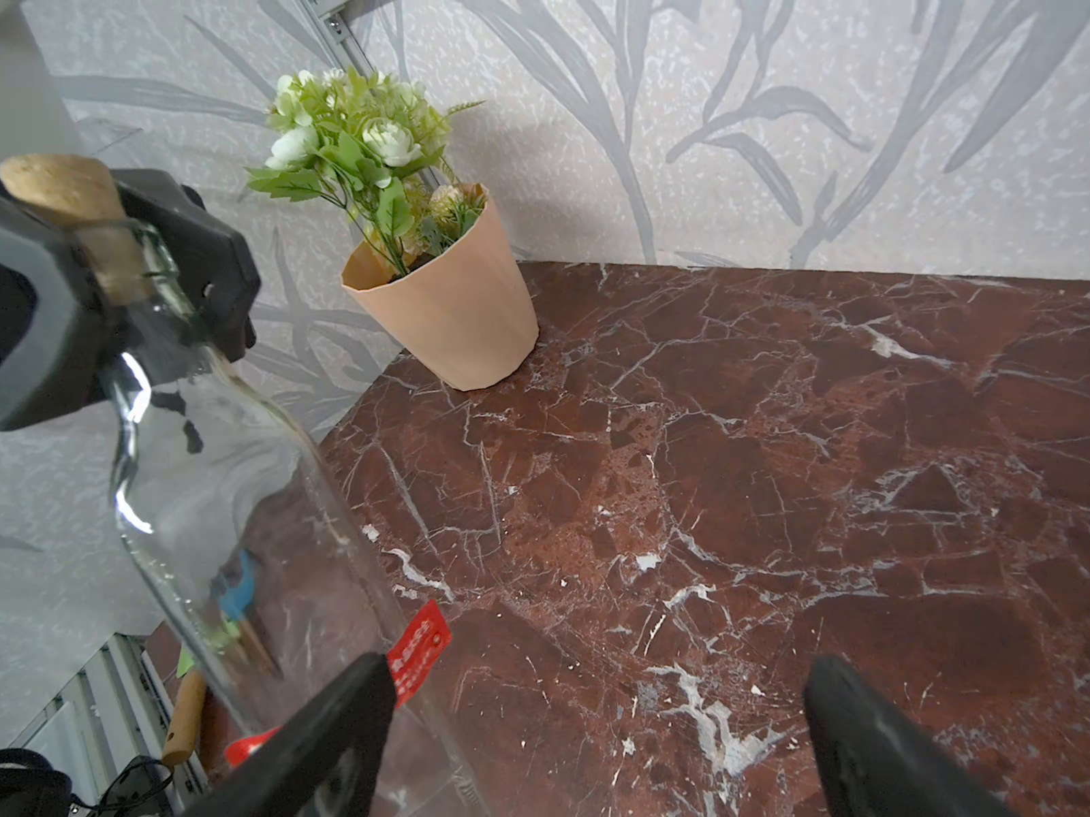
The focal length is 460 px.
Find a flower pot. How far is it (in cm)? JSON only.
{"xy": [457, 313], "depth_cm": 52.1}
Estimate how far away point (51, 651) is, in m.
0.548
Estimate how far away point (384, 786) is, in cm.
15.5
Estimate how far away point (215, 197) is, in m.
0.601
